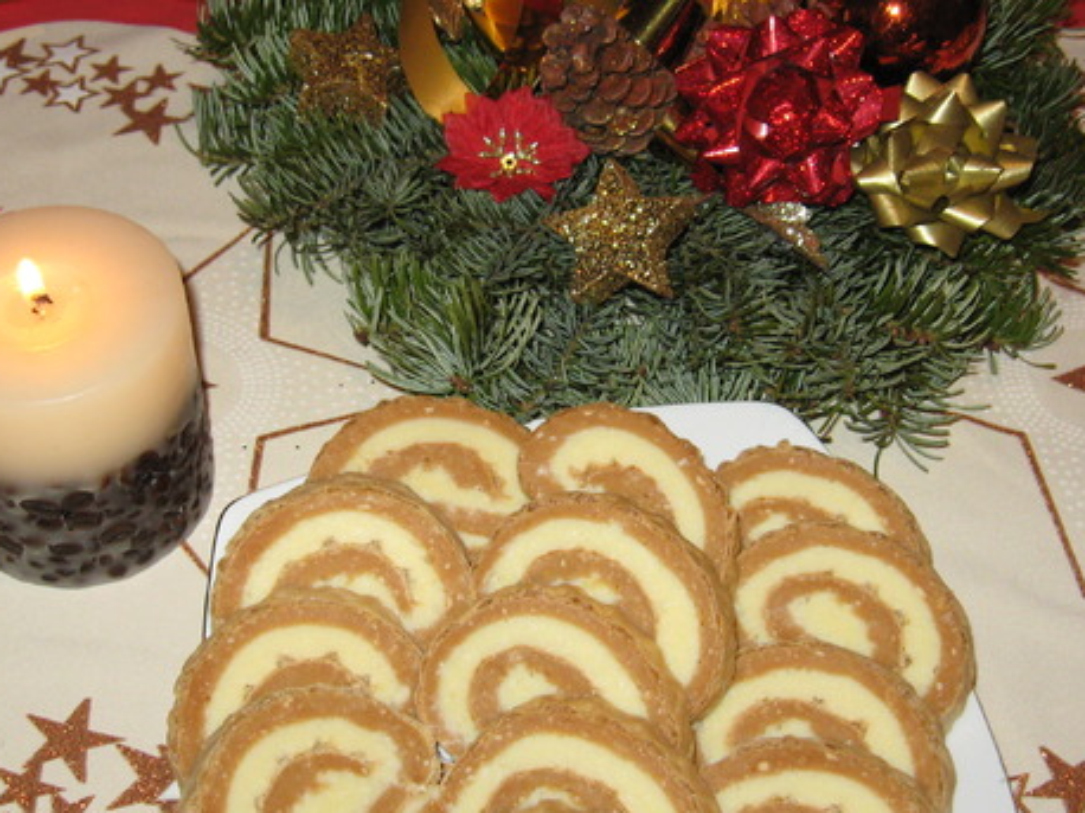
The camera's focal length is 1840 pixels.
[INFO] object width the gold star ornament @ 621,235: 1.8in
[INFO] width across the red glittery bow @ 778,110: 2.4in
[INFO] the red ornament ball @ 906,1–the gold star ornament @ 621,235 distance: 4.4in
